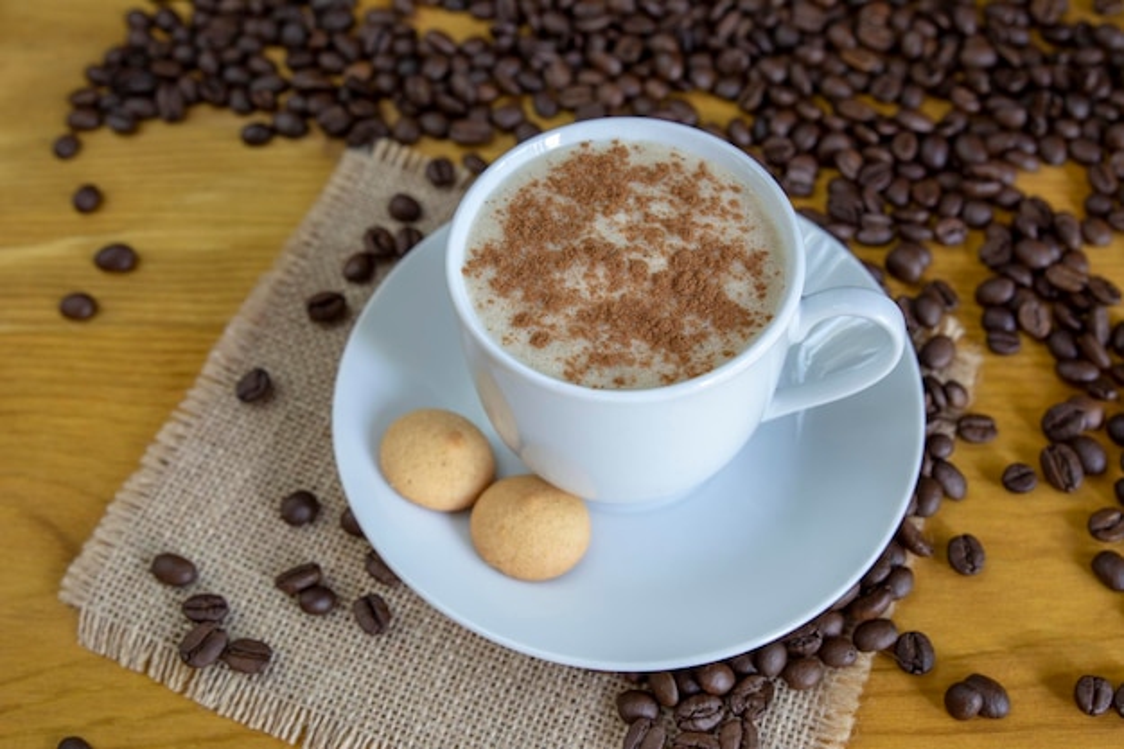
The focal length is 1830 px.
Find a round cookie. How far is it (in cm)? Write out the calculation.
Location: (530, 528)
Opposite edges: (473, 514), (588, 541)
Apparent size = sqrt((588 - 473)**2 + (541 - 514)**2) = 118 px
Physical size ~ 2.9 cm
Depth = focal length * physical size / apparent size = 1830 * 2.9 / 118 = 45.0 cm
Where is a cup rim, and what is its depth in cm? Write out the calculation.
Location: (629, 135)
Opposite edges: (449, 232), (801, 261)
Apparent size = sqrt((801 - 449)**2 + (261 - 232)**2) = 353 px
Physical size ~ 8.6 cm
Depth = focal length * physical size / apparent size = 1830 * 8.6 / 353 = 44.6 cm
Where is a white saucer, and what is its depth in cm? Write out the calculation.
Location: (645, 554)
Opposite edges: (338, 462), (893, 532)
Apparent size = sqrt((893 - 338)**2 + (532 - 462)**2) = 559 px
Physical size ~ 13.9 cm
Depth = focal length * physical size / apparent size = 1830 * 13.9 / 559 = 45.5 cm
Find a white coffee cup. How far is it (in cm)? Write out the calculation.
Location: (661, 415)
Opposite edges: (471, 372), (902, 326)
Apparent size = sqrt((902 - 471)**2 + (372 - 326)**2) = 433 px
Physical size ~ 10.2 cm
Depth = focal length * physical size / apparent size = 1830 * 10.2 / 433 = 43.1 cm
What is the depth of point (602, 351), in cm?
41.8
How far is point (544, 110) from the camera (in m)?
0.587
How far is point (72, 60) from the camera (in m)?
0.617
